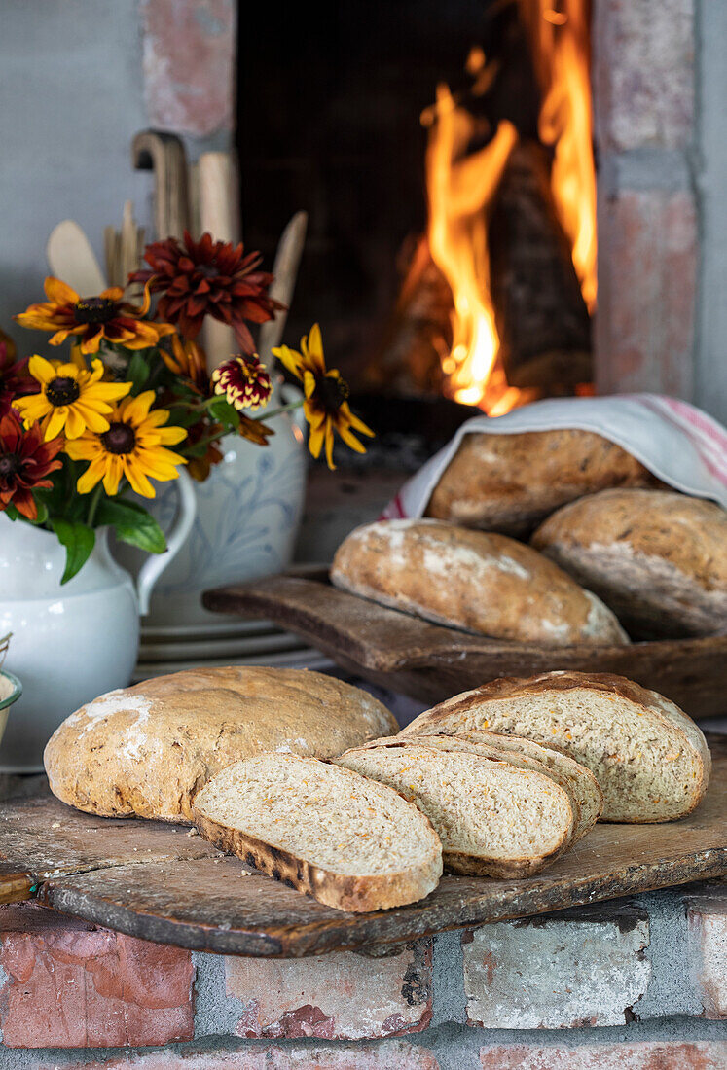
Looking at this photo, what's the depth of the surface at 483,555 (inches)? around 49.5 in
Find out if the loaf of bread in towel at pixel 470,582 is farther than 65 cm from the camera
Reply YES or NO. YES
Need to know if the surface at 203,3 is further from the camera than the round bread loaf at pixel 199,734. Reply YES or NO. YES
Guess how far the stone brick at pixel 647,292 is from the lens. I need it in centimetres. around 171.2 cm
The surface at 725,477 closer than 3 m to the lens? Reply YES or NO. YES
